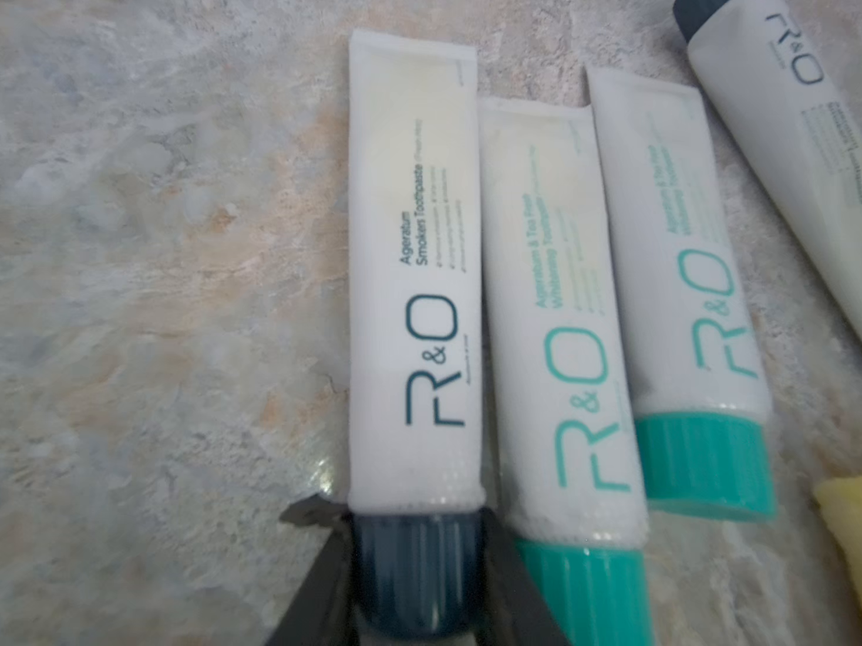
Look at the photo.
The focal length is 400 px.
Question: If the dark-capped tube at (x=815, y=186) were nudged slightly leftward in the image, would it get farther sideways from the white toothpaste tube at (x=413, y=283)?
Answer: no

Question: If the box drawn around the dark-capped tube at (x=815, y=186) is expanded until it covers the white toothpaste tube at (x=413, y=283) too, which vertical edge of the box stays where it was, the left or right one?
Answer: right

